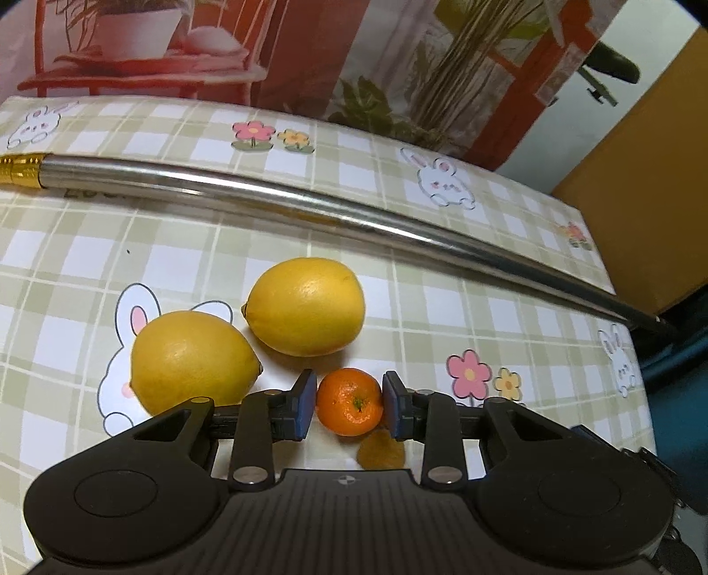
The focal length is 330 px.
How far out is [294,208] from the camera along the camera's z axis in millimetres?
201

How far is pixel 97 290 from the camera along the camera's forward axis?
0.146 meters

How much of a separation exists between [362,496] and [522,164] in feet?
2.754

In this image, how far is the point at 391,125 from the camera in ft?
1.599

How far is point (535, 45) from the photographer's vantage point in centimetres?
33.5

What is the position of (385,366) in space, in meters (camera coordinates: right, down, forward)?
(0.019, 0.041, 0.194)

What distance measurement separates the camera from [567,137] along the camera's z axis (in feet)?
2.207

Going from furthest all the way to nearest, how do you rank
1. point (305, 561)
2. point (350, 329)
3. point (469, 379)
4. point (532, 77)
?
point (532, 77) > point (469, 379) > point (350, 329) > point (305, 561)

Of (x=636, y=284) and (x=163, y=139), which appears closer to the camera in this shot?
(x=163, y=139)

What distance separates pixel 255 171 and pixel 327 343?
0.509 ft

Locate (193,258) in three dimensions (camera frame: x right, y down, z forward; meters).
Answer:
(-0.093, -0.022, 0.180)

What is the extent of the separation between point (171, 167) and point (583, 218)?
0.575 meters

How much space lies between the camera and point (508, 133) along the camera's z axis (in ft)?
1.625

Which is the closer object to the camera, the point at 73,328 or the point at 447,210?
the point at 73,328

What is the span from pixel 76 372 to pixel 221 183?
14.0 centimetres

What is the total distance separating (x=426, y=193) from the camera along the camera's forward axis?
29.9 cm

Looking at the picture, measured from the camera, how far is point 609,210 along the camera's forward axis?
40.5 cm
